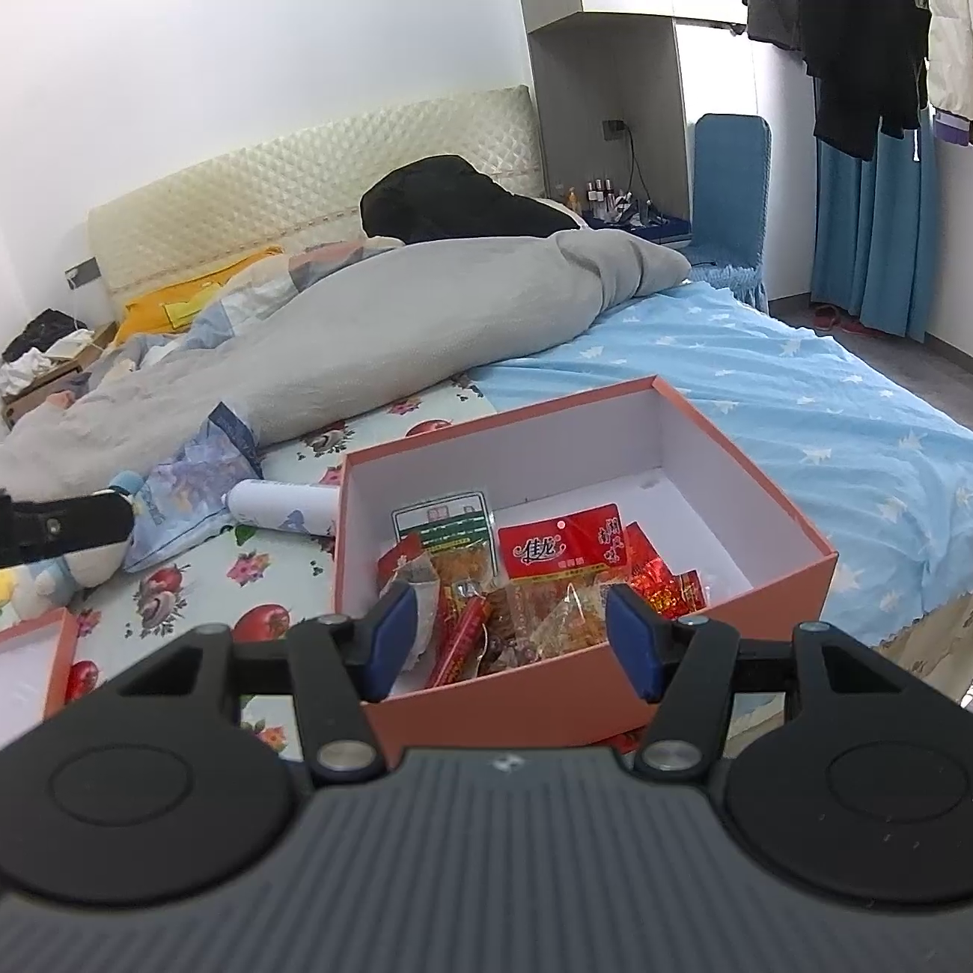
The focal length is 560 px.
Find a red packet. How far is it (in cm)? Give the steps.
Location: (563, 551)
Edge pixels: (500, 554), (624, 535)
Size in pixels = √((624 - 500)² + (554 - 535)²) = 125 px
Actual size ≈ 9.8 cm
Distance = focal length × actual size / size in pixels = 560 × 9.8 / 125 = 43.9 cm
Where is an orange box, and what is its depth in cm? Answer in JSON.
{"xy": [750, 480], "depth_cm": 42.7}
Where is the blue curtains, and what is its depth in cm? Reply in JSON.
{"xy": [870, 233], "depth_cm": 183.7}
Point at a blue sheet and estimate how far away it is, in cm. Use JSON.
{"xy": [840, 420], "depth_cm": 63.4}
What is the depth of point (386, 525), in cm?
58.6
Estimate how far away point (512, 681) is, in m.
0.30
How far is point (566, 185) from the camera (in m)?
2.12
